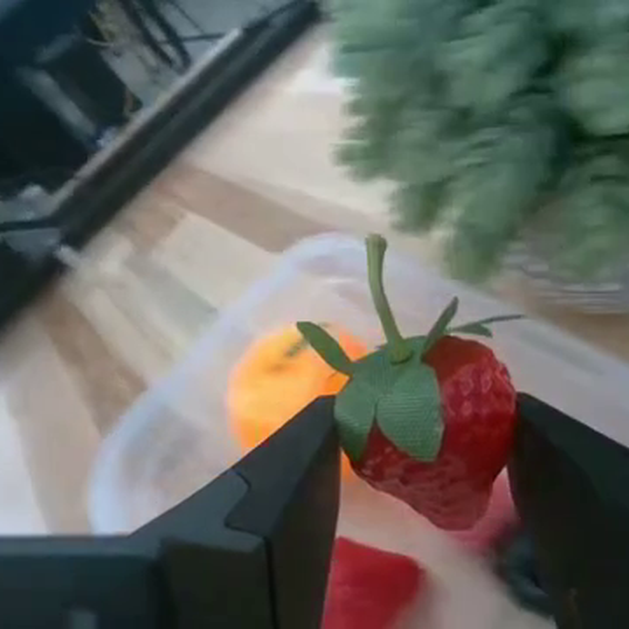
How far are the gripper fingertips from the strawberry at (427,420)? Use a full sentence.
Distance from the claw tips to the strawberry at (427,420) is estimated at 0.9 inches.
